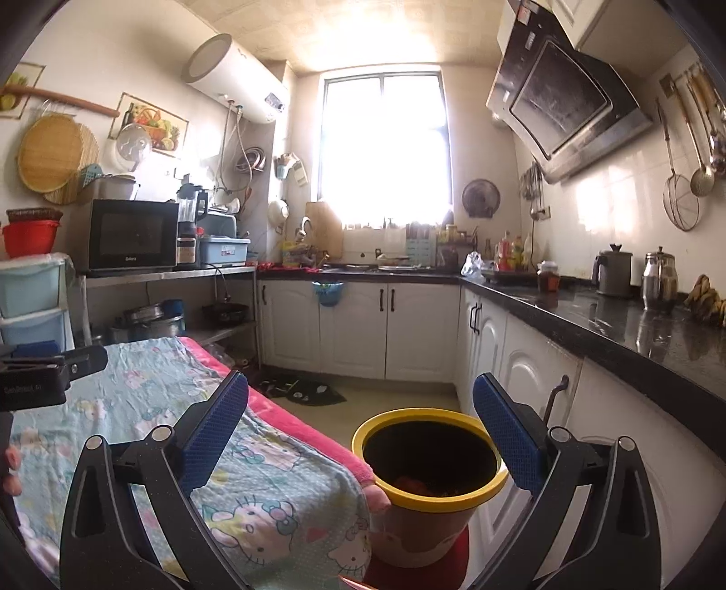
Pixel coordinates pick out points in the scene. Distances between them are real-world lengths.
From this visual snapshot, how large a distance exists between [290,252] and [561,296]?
6.213 feet

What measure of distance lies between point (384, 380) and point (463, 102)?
2.306 m

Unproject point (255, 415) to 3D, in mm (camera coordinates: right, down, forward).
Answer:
(-172, 192, 404)

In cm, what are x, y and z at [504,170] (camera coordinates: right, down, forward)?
(112.9, -99.7, 181.5)

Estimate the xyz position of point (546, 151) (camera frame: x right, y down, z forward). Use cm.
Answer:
(96.9, -76.3, 106.6)

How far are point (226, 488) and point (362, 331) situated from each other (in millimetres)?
1402

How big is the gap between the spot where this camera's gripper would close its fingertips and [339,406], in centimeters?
149.0

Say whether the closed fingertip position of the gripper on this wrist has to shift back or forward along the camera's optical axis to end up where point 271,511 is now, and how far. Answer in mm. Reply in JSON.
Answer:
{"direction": "forward", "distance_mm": 83}

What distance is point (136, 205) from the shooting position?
745 mm

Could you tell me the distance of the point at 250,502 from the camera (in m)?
0.223

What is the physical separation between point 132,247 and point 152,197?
65.7 cm

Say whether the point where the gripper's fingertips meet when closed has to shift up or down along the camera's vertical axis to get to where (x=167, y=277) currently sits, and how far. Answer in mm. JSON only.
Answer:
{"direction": "up", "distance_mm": 122}

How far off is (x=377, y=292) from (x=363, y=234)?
723 mm

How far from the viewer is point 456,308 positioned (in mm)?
1494

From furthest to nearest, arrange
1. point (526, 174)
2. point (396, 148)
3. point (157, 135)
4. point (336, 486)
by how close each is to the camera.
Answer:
point (396, 148) → point (526, 174) → point (157, 135) → point (336, 486)

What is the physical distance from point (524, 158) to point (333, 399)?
213.4 cm

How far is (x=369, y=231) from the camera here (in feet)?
6.959

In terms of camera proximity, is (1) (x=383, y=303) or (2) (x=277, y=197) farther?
(2) (x=277, y=197)

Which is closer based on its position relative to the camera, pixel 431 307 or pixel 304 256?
pixel 431 307

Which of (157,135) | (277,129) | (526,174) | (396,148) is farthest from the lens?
(396,148)

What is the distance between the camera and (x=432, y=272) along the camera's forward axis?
1674 mm

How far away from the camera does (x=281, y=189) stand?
2105mm

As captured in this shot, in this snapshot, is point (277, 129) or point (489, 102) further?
point (277, 129)

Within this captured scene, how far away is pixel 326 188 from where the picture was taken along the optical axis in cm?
223.7

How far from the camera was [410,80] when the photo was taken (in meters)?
1.999

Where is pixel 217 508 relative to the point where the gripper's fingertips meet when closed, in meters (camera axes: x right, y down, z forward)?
(-0.152, 0.186, 0.071)

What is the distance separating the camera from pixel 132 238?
2.486 feet
